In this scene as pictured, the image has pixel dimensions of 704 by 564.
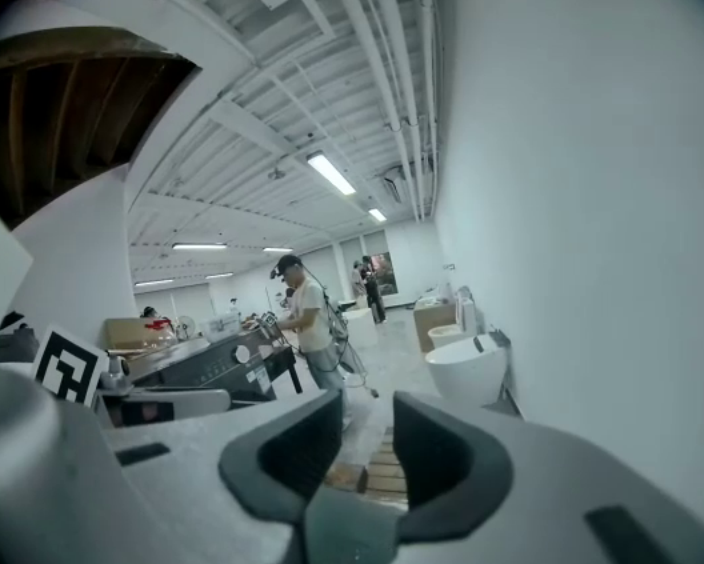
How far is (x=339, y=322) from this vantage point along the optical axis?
1.663 metres

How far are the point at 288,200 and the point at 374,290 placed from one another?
2.643 meters

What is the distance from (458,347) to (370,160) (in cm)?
265.9

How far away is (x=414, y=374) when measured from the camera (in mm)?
2102

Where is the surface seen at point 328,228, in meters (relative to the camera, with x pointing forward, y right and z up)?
(5.052, -0.597, 1.353)

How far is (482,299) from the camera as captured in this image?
1917 mm

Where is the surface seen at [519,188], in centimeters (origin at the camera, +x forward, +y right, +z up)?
(78.9, 83.4, 49.0)

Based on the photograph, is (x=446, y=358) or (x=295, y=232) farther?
(x=295, y=232)

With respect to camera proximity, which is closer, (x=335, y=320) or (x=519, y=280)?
(x=519, y=280)

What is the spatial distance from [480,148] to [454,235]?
5.977 ft

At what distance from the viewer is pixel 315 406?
0.084 meters

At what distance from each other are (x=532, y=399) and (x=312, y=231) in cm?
513.6

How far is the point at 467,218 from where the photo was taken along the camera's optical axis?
6.365 ft

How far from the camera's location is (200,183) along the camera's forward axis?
2.078 m

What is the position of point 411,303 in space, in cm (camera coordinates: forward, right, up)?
(480.3, 145.7, -52.0)

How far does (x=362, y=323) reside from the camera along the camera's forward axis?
350.8 centimetres

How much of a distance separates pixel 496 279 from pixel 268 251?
483.6 centimetres

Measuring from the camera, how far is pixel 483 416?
62 millimetres

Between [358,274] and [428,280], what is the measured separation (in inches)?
67.23

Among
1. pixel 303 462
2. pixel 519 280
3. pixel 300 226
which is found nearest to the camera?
pixel 303 462

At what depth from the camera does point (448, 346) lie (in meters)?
1.637

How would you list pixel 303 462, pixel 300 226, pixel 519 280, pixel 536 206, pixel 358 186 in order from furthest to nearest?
pixel 300 226
pixel 358 186
pixel 519 280
pixel 536 206
pixel 303 462

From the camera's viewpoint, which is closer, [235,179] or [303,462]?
[303,462]
